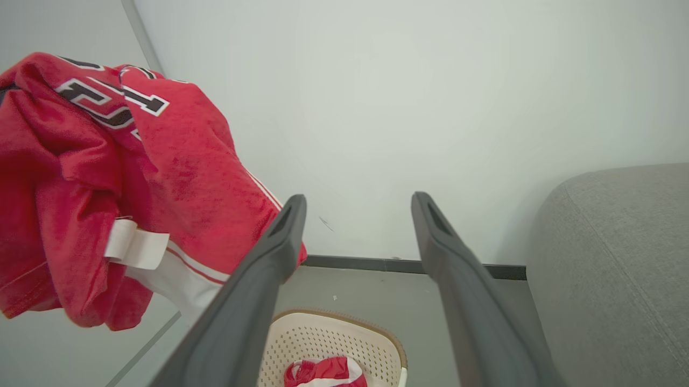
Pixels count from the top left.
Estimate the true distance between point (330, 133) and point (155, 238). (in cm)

48.2cm.

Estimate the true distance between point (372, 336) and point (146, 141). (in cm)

46.0cm.

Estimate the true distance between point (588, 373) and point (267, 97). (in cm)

70.0cm.

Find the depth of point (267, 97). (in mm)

616mm.

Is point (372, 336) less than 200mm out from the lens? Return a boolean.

False

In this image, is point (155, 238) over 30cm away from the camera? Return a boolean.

False

